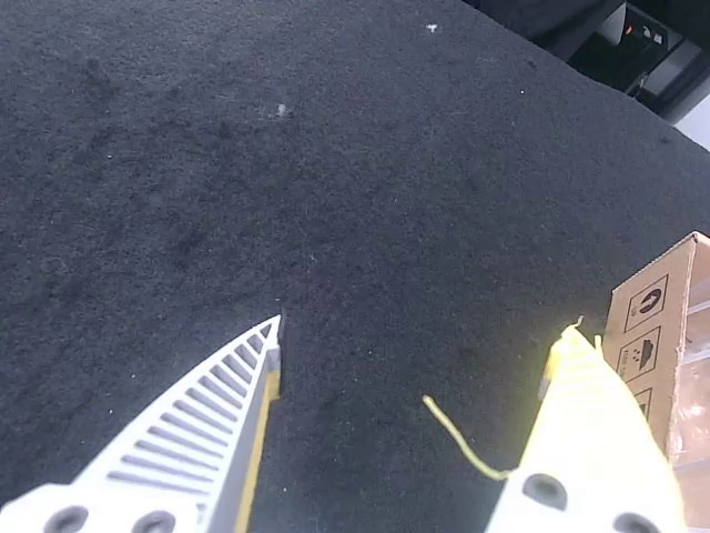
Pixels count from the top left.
Of point column 236, row 388 and point column 541, row 237, the shallower in depth is point column 236, row 388.
Of point column 85, row 100 and point column 130, row 309, the shallower in depth is point column 130, row 309.
In this image, the depth of point column 229, row 117 is roughly 24.4 cm.
The estimated depth of point column 240, row 161 from the camera is 23.2 cm.
